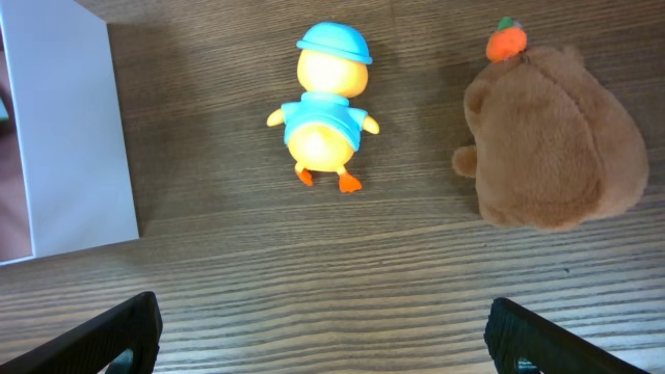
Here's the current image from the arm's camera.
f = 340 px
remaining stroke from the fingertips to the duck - 0.14 metres.
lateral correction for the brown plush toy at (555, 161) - Right by 0.12 metres.
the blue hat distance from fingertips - 0.19 metres.
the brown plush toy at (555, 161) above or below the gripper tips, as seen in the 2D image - Above.
